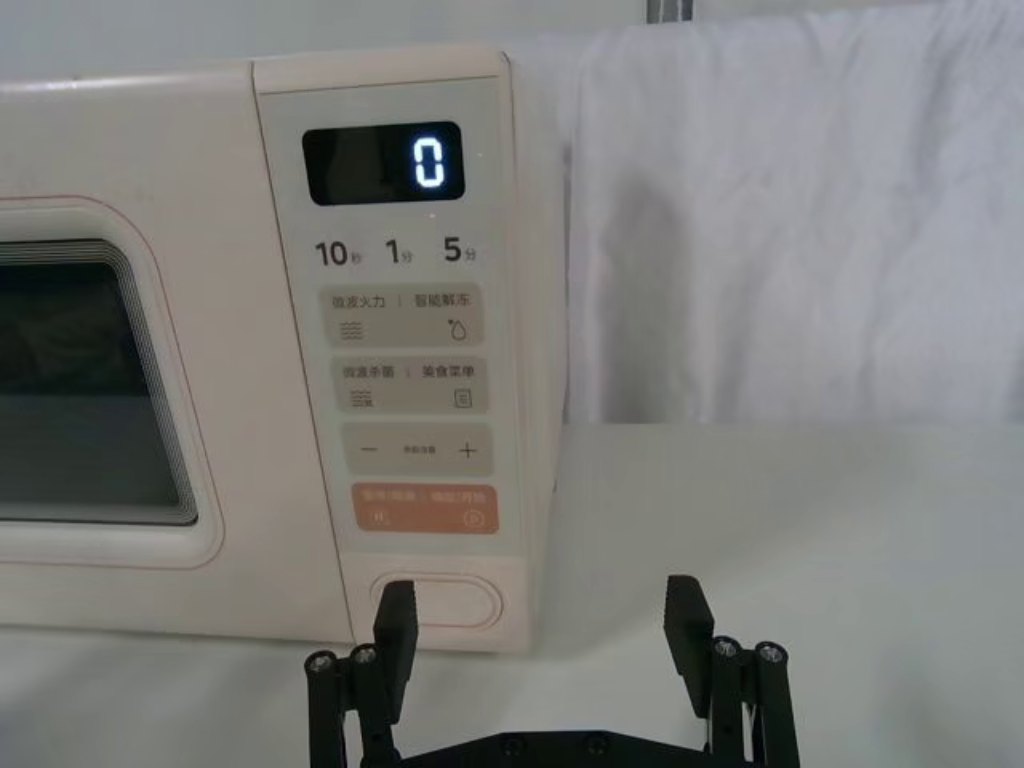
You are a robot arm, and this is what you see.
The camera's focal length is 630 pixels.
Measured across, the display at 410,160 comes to 24 mm.
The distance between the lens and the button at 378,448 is 245 mm.
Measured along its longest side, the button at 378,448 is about 58 mm.
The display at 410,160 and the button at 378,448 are 107 mm apart.
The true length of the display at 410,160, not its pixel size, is 52 mm.
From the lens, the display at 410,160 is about 203 mm away.
